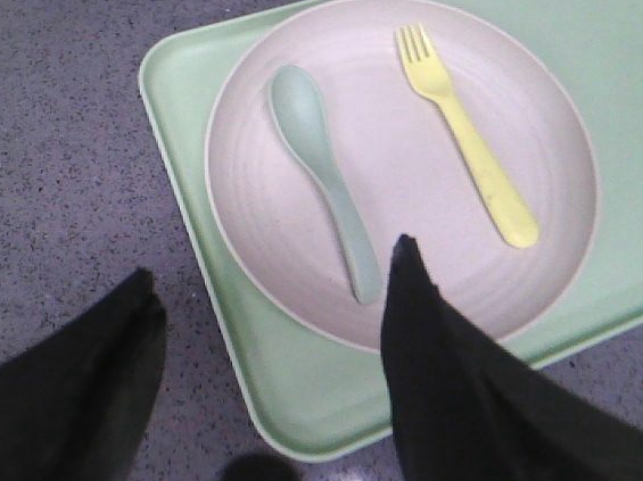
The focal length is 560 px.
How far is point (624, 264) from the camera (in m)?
0.34
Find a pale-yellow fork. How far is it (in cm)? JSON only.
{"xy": [470, 157], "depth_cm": 34.8}
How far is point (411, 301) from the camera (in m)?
0.11
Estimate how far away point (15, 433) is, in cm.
6.4
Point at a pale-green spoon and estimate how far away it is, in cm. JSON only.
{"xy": [322, 173], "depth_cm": 33.4}
